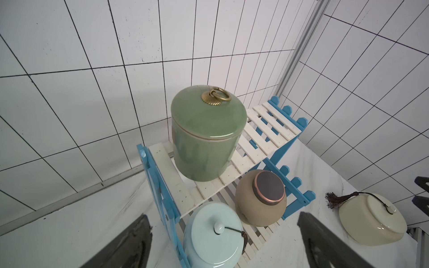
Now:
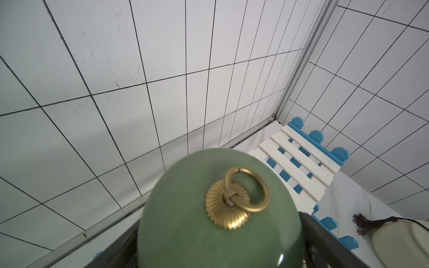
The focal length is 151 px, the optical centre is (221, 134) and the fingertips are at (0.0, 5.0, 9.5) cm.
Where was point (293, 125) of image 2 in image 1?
[271, 102]
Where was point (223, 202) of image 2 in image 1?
[209, 95]
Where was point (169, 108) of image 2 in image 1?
[177, 85]
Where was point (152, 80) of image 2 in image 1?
[167, 60]
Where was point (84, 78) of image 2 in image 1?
[121, 52]
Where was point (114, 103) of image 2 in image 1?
[138, 74]
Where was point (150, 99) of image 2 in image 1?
[164, 75]
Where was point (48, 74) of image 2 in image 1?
[101, 45]
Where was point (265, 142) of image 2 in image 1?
[248, 110]
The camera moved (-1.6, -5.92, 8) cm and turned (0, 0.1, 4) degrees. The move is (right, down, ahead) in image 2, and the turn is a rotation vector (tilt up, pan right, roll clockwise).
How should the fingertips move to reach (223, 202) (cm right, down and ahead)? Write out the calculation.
Same point in image 1: (209, 95)
Lens distortion: small, but non-square pixels can throw off triangulation
Estimated depth ≈ 6.7 cm
Right of the camera = (x − centre x) × depth ÷ focal length = (223 − 221) × 6.7 ÷ 151 = 0.1 cm
Down from the camera = (y − centre y) × depth ÷ focal length = (202 − 134) × 6.7 ÷ 151 = 3.0 cm
From the fingertips = (right, down, depth) − fingertips = (0.1, 3.0, 6.7) − (0.0, 5.0, 9.5) = (0.1, -2.0, -2.8) cm
Between the fingers? no
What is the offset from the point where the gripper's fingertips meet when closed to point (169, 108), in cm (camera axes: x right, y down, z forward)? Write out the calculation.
Same point in image 1: (177, 85)
Lens distortion: small, but non-square pixels can throw off triangulation
Estimated depth ≈ 30.1 cm
Right of the camera ≈ -10.3 cm
Down from the camera ≈ -4.8 cm
From the fingertips = (right, down, depth) − fingertips = (-10.3, -4.8, 30.1) − (0.0, 5.0, 9.5) = (-10.3, -9.8, 20.6) cm
Between the fingers? no
